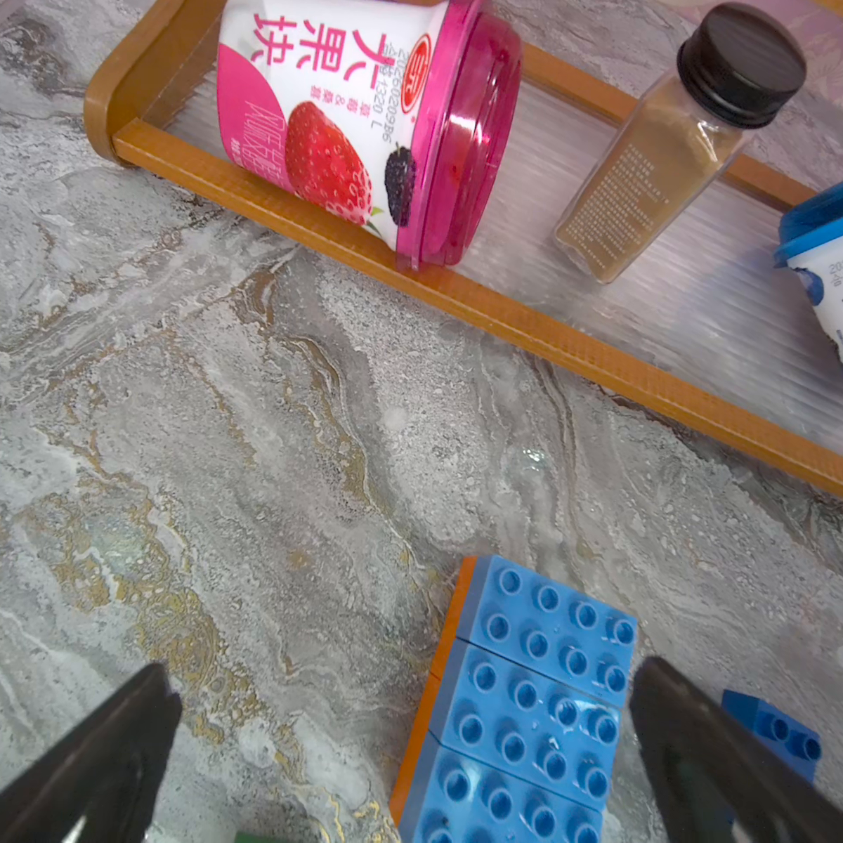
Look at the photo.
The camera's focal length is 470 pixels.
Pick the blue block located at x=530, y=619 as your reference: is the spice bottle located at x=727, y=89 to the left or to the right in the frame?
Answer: right
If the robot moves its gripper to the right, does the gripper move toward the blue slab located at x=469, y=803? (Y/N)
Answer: Y.
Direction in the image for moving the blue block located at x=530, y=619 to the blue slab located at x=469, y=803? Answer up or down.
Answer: down
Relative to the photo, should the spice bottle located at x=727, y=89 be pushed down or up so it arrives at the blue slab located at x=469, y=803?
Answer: down
